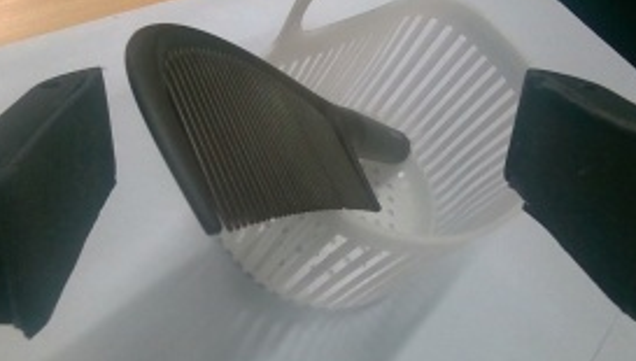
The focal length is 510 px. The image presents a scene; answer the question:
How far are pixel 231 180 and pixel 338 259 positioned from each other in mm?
88

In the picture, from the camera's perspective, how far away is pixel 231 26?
30.0 centimetres

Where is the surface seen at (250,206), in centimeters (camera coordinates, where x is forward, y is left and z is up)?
(9.4, 1.3, -0.5)

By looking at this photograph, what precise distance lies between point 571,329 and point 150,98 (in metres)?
0.273

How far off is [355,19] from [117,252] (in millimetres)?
135

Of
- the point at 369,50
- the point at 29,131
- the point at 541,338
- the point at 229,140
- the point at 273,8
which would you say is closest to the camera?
the point at 29,131

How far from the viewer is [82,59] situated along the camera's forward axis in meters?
0.246

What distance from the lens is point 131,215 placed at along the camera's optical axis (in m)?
0.217

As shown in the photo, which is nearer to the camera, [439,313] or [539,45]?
[439,313]

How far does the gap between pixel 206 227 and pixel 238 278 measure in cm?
14.8

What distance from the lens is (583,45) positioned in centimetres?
45.7

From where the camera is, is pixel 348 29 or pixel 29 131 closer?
pixel 29 131

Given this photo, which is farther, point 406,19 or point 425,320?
point 425,320

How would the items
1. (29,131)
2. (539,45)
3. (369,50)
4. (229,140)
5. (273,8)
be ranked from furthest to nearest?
(539,45), (273,8), (369,50), (229,140), (29,131)

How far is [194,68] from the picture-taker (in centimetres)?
10.5

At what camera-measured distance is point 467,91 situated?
0.248 metres

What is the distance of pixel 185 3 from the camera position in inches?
11.59

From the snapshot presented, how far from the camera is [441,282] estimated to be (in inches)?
10.42

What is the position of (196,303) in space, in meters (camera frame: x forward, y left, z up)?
(0.210, 0.051, -0.051)

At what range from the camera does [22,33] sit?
26.2 cm

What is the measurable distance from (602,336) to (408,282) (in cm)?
11.8

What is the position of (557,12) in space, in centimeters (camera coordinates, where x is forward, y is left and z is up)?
(47.3, -22.1, 15.6)

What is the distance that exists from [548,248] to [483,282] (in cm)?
6.0
